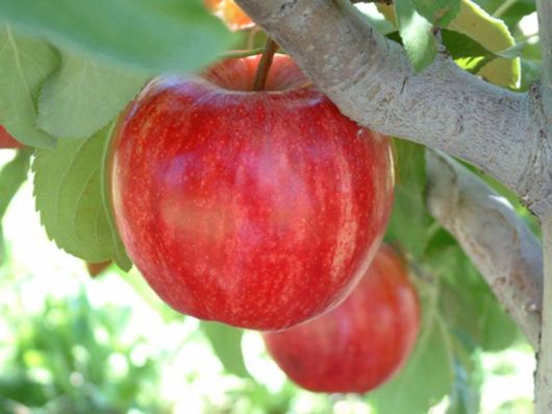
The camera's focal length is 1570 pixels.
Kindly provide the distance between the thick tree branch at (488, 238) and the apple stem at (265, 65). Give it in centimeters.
approximately 10.0 centimeters
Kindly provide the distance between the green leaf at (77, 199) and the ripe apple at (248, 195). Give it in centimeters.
approximately 8.2 centimeters
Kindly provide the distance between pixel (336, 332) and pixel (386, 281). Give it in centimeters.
approximately 3.1 centimeters
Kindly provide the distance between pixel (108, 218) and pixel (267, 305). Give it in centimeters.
approximately 7.1 centimeters
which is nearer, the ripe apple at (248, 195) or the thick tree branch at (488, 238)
the ripe apple
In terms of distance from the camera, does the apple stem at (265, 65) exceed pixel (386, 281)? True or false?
false
